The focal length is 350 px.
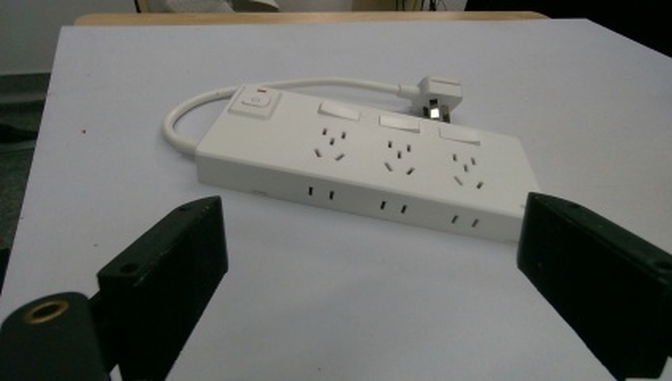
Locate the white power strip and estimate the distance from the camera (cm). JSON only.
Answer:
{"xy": [365, 164], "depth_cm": 21.1}

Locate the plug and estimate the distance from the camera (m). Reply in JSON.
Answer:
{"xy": [435, 94], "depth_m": 0.281}

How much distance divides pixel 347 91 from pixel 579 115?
0.25 metres

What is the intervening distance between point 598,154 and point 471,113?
0.12 m

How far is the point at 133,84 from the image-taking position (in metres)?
0.28

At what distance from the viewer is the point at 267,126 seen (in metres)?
0.23

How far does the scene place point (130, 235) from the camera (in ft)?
0.60

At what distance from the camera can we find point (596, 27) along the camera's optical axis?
60.3 centimetres

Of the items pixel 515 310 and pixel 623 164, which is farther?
pixel 623 164

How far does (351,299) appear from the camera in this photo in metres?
0.17

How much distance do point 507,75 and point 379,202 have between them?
0.30m

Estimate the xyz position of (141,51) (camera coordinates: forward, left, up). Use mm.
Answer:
(320, 183, 130)

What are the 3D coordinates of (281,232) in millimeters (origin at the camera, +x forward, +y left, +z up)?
(198, 32, -24)

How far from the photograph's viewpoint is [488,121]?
1.048 feet

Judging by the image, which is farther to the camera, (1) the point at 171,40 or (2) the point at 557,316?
(1) the point at 171,40

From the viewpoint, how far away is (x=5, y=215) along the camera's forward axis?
0.88m

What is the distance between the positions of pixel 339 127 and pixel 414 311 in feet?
0.41

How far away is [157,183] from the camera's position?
21.1 centimetres
